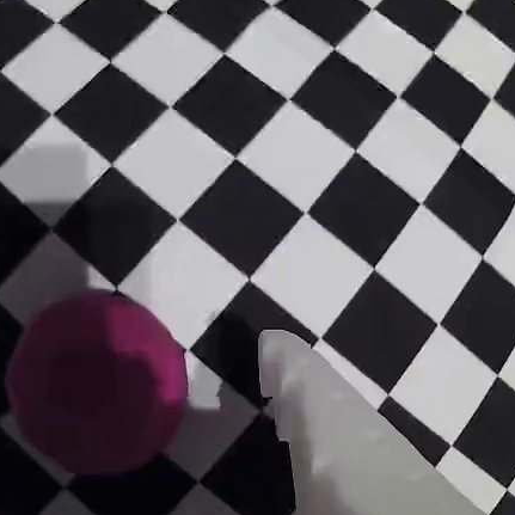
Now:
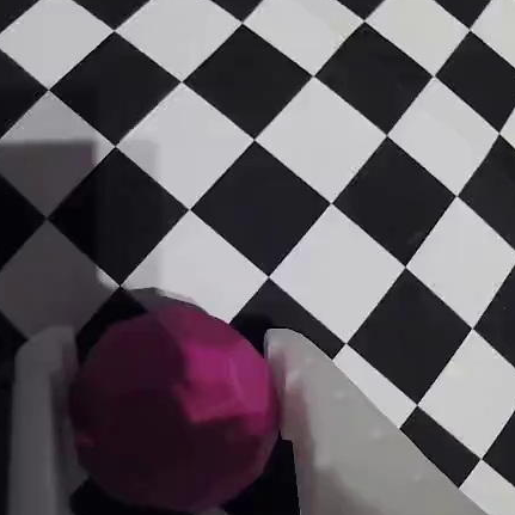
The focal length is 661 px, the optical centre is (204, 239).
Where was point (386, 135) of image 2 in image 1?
[355, 151]
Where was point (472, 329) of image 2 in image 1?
[438, 325]
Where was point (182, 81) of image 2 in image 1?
[170, 107]
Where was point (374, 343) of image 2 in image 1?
[346, 338]
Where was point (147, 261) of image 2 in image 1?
[140, 266]
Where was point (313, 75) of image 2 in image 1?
[288, 99]
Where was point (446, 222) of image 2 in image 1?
[411, 228]
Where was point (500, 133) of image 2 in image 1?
[461, 146]
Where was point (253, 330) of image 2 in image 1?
[236, 326]
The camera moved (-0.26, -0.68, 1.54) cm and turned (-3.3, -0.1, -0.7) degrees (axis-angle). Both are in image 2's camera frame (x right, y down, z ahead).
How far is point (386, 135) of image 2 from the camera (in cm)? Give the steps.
In image 1: (355, 151)
Lens distortion: too large to triangulate
Depth by eye: about 13.4 cm
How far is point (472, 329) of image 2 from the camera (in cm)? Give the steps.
In image 1: (438, 325)
Lens distortion: too large to triangulate
Depth by eye: about 12.5 cm
